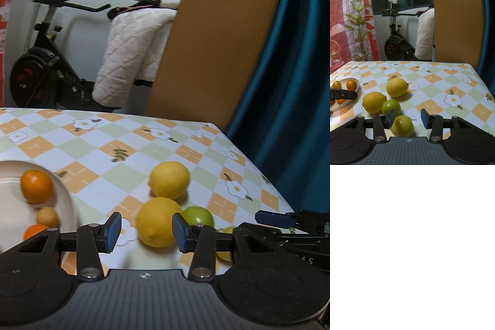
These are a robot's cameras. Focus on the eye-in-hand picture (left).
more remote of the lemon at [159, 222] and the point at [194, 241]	lemon at [159, 222]
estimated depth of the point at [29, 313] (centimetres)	2.9
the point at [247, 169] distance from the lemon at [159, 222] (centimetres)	35.4
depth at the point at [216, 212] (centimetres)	30.5
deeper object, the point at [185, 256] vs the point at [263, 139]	point at [263, 139]
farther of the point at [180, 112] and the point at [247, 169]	point at [180, 112]
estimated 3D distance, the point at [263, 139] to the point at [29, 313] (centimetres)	67.8
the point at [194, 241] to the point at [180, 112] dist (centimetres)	63.2
